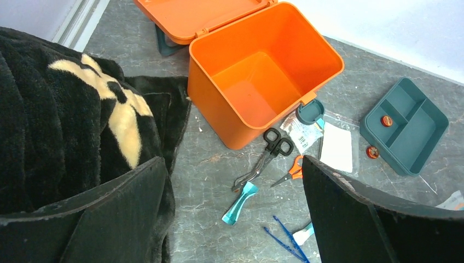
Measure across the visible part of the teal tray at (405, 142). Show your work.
Real span: about 15.6 cm
Opposite edges: (379, 101), (430, 153)
Span in the image = sqrt((430 - 379)^2 + (153 - 101)^2) = 73 px
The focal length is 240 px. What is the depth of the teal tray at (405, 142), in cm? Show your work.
Distance from the camera = focal length * real span / span in the image = 240 * 15.6 / 73 = 51.3 cm
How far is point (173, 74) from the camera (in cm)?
43.8
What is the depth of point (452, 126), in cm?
59.1
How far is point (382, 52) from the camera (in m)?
0.616
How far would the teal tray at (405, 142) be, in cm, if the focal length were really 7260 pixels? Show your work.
Distance from the camera = focal length * real span / span in the image = 7260 * 15.6 / 73 = 1551.5 cm
